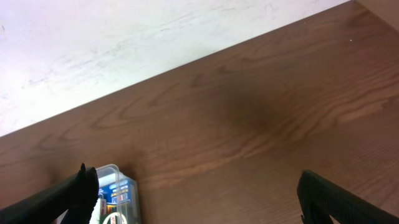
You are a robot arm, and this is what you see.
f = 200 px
The forward distance from the fingertips along the gripper's pointing direction to the container at 115,180 is 0.251 meters.
With respect to the fingers, the container at 115,180 is located on the left.
